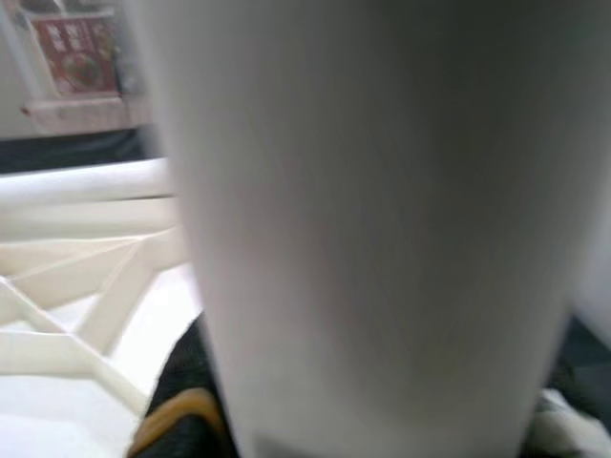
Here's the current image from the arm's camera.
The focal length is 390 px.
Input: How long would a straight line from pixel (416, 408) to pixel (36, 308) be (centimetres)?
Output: The 3D distance between pixel (416, 408) and pixel (36, 308) comes to 27.5 centimetres.
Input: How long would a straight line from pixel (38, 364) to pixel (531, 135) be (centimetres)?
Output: The 3D distance between pixel (38, 364) and pixel (531, 135) comes to 26.6 centimetres.
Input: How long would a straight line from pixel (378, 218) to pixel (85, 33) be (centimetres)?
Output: The 3D distance between pixel (378, 218) and pixel (85, 33) comes to 107.9 centimetres.
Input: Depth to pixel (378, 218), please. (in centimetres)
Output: The z-distance from the camera to pixel (378, 218) is 5.1 centimetres.
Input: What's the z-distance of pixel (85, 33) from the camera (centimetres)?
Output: The range from the camera to pixel (85, 33) is 88.9 centimetres.
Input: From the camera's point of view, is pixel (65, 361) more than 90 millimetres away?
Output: yes
